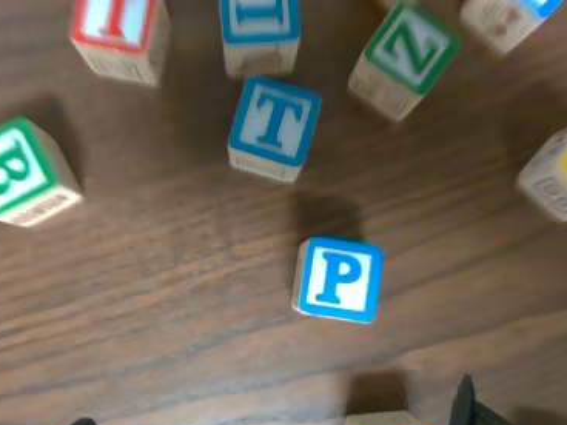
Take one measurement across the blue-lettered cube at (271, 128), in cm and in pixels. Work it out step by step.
True size ≈ 3.1 cm
Endpoints: (235, 118), (312, 140)
Size in the image = √((312 − 235)² + (140 − 118)²) = 80 px
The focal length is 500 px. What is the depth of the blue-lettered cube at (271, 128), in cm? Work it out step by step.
Depth = focal length × true size ÷ size in the image = 500 × 3.1 ÷ 80 = 19.4 cm
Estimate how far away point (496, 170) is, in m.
0.226
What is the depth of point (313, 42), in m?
0.223
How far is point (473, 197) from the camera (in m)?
0.225
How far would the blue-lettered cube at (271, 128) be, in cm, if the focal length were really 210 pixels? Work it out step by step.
Depth = focal length × true size ÷ size in the image = 210 × 3.1 ÷ 80 = 8.1 cm
